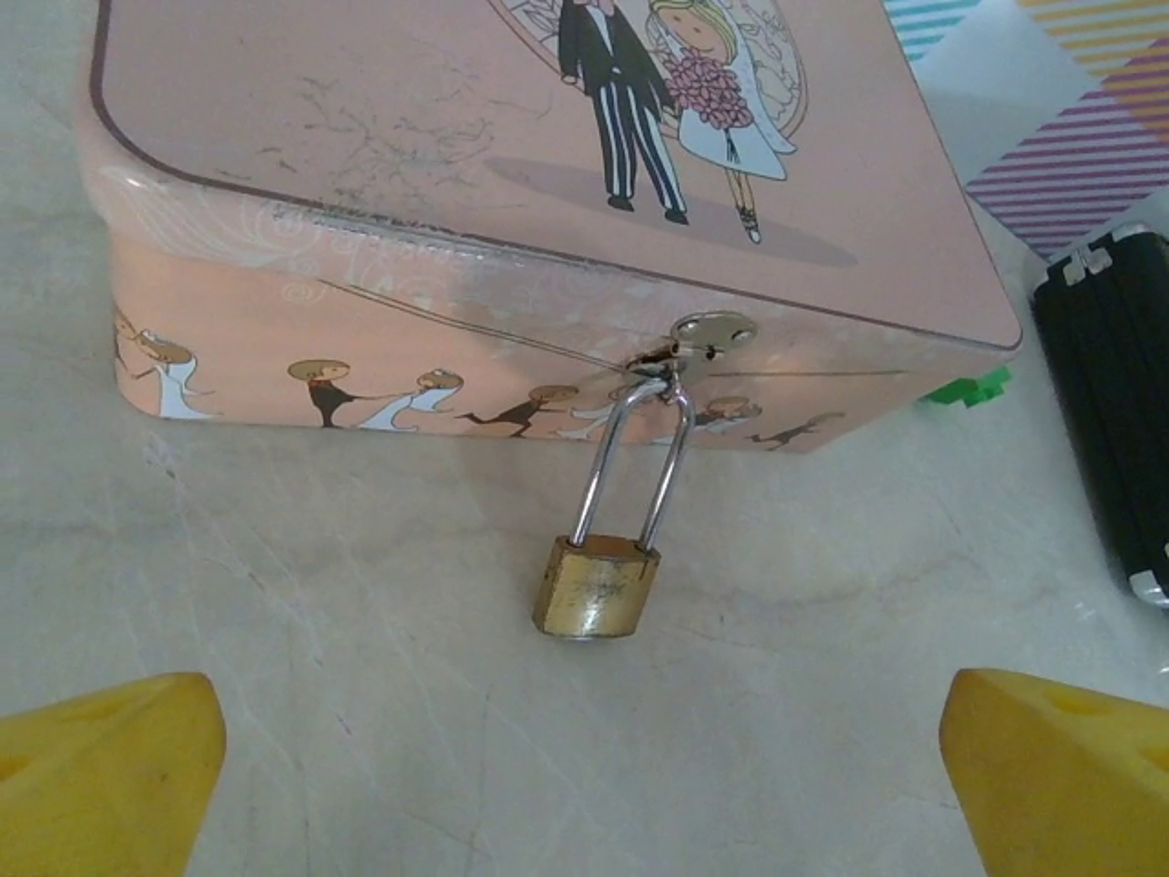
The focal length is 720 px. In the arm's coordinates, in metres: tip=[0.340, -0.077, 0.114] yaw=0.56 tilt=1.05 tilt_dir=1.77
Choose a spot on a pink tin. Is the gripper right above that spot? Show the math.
Pink tin: pixel (459, 183)
Going straight down, the gripper lands at: (367, 763)
Error right in the image ≈ -0.021 m, ignoring height (the point only appears right of the landing spot because of the viewpoint)
Error up in the image ≈ 0.091 m
Image right, in the arm's axes = (cos(yaw), sin(yaw)) = (cos(0.56), sin(0.56)) = (0.847, 0.531)
Image up, in the arm's axes = (-sin(yaw), cos(yaw)) = (-0.531, 0.847)
Move = error right × image right + error up × image up = -0.021 × (0.847, 0.531) + 0.091 × (-0.531, 0.847) = (-0.066, 0.066) m
Target = tip + move = (0.340, -0.077) + (-0.066, 0.066) = (0.274, -0.011) m
Distance to move = √((-0.066)² + 0.066²) = 0.093 m
Lined up (within 0.02 m)? 0.093 ≥ 0.02, so no
